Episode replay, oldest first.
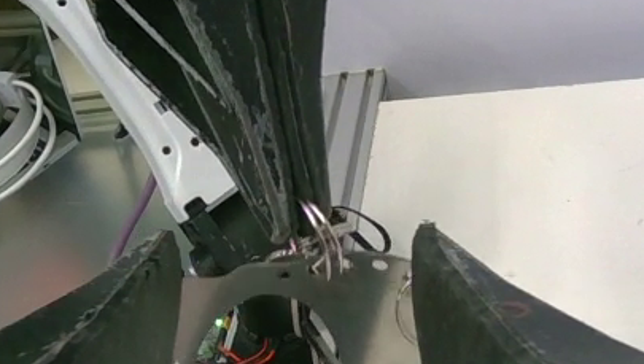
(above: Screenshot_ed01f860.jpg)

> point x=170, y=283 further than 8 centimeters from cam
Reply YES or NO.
YES.
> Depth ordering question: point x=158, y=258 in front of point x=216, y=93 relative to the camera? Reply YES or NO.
YES.
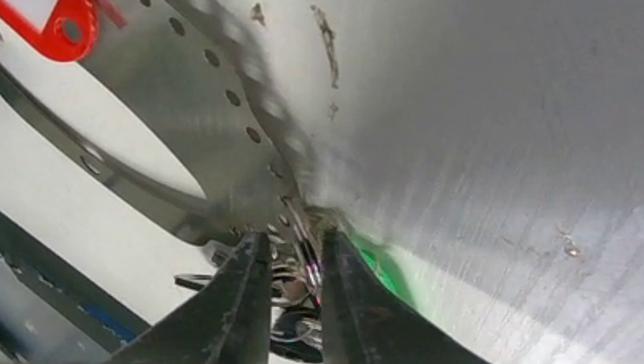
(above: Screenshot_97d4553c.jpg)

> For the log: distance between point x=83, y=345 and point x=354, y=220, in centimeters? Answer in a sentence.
It comes to 41.7 centimeters.
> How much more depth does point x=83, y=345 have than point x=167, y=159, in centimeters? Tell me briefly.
About 31.8 centimeters.
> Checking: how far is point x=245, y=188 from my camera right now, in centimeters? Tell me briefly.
Estimated at 16.6 centimeters.
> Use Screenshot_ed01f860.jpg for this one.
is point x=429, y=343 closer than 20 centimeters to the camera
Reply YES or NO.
YES.
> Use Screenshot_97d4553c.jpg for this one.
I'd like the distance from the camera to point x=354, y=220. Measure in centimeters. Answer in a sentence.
The depth is 15.8 centimeters.
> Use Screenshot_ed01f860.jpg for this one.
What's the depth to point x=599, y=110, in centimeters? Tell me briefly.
About 60.9 centimeters from the camera.
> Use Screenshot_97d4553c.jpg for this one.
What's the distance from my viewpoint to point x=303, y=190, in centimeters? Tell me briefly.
About 16.2 centimeters.
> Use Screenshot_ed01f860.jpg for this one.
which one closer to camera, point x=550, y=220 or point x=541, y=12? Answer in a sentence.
The closer one is point x=550, y=220.
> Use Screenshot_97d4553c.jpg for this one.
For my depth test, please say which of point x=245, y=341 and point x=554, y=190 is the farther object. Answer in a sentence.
That's point x=554, y=190.
